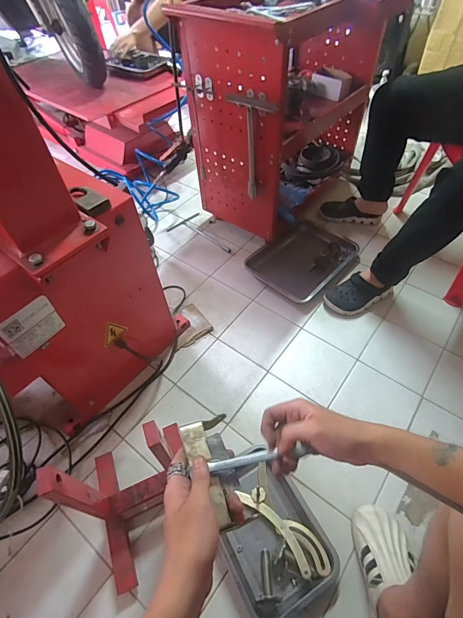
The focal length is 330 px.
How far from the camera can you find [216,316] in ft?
3.90

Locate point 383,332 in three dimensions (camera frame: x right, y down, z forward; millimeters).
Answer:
(517, 80, 1113)

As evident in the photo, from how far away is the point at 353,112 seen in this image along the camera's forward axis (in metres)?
1.60

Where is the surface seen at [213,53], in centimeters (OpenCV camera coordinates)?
(-5.2, -75.4, 99.7)

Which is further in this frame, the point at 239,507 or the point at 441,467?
the point at 239,507

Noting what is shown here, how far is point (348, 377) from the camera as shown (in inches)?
39.52

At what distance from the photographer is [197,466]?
0.38 meters

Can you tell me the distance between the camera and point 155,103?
5.522ft

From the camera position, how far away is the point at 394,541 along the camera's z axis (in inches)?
27.59

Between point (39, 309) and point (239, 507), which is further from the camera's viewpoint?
point (39, 309)

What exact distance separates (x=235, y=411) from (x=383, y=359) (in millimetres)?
498

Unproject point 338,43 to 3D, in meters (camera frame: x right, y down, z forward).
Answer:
(0.477, -1.178, 1.486)

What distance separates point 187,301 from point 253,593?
87.0 centimetres

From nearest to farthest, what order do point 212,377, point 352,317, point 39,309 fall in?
point 39,309, point 212,377, point 352,317

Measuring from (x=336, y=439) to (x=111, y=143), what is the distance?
7.429ft

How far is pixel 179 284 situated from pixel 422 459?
43.05 inches

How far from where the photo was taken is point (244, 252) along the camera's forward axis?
54.73 inches

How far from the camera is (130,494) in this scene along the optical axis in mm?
734

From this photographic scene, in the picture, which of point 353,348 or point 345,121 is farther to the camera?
point 345,121

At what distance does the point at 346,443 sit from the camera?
0.35 m

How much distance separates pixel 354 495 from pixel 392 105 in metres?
1.24

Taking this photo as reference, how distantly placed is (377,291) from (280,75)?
72.9cm

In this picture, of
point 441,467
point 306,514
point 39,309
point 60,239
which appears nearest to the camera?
point 441,467
